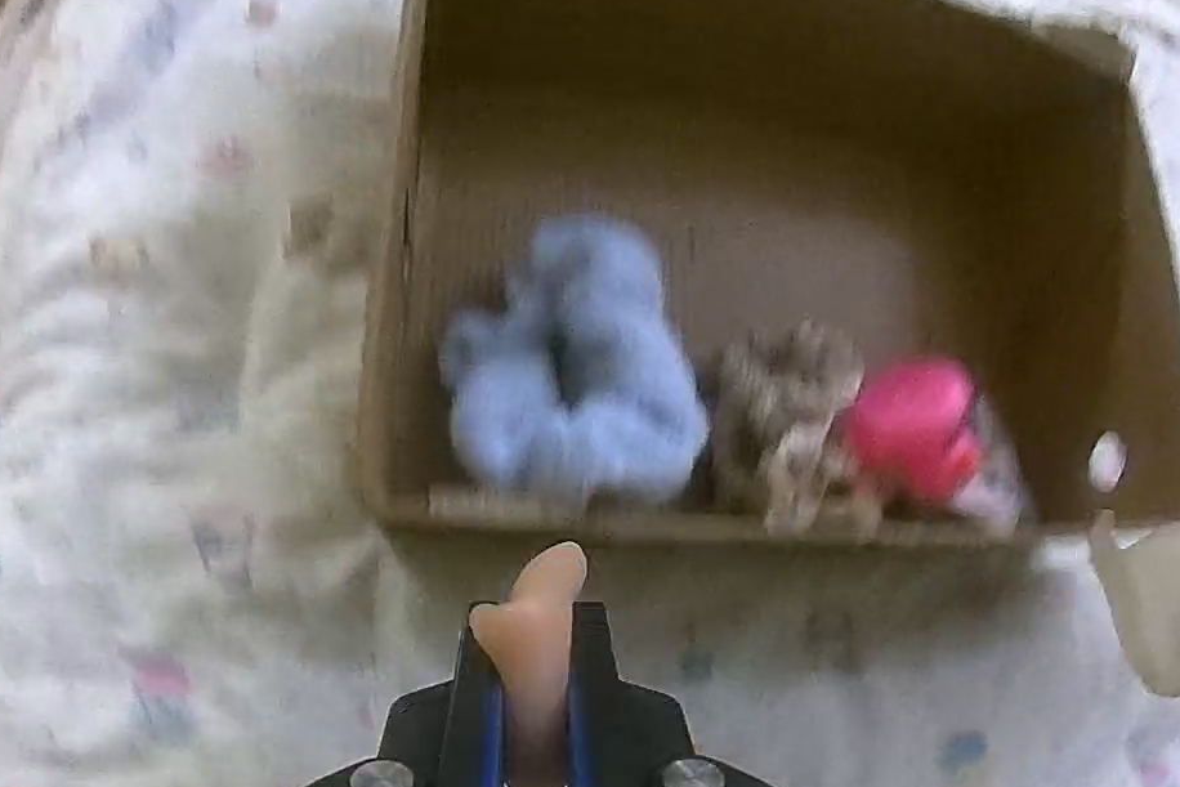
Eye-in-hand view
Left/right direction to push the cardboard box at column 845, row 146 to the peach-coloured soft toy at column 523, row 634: left.
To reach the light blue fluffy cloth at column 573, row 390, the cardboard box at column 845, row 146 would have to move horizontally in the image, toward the left.
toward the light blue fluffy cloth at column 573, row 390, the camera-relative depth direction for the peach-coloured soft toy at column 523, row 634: farther
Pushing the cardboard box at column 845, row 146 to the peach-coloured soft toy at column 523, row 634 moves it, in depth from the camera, closer
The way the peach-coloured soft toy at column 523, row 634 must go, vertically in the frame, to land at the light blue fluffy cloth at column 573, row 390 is up.
